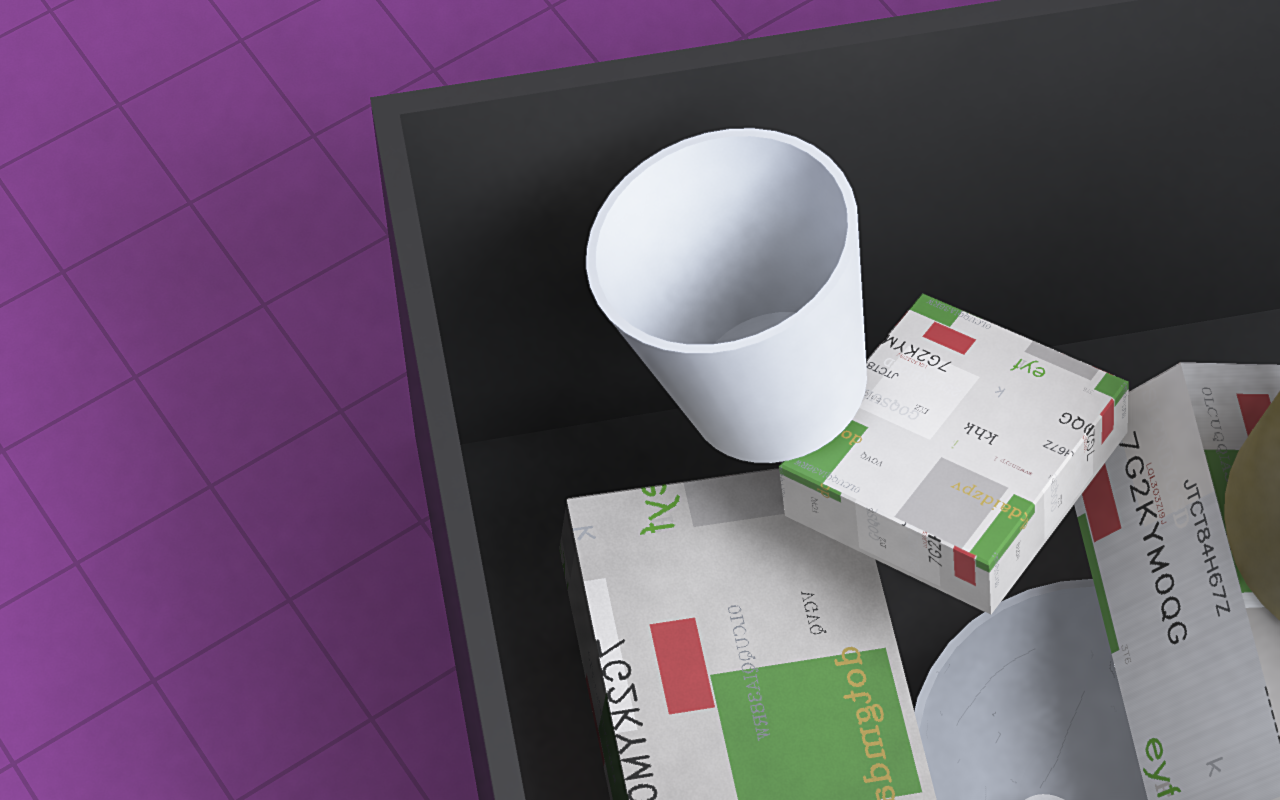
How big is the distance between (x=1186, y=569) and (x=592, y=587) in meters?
0.195

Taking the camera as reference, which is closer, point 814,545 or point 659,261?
point 659,261

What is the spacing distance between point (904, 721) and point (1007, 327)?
7.79 inches

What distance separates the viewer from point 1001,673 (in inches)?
40.86

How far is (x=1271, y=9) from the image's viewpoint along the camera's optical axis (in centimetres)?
95.6

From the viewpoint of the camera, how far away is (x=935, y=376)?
950mm

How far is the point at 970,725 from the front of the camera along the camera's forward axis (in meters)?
1.032

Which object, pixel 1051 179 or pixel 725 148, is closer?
pixel 725 148

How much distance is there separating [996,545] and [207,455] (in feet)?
1.115

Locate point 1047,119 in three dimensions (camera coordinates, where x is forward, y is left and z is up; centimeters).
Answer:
(98.8, -13.7, 9.4)

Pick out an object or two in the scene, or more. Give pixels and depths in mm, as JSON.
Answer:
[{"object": "box", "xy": [960, 452], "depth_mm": 928}]

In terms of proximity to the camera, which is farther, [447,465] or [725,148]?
[725,148]

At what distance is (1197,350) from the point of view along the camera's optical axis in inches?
44.31

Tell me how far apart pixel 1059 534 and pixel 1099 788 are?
0.335 ft

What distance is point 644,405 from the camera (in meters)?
1.105

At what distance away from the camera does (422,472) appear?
1.081 metres

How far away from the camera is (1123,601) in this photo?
0.960m

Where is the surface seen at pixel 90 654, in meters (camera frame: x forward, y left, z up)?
(1.065, 0.199, -0.092)
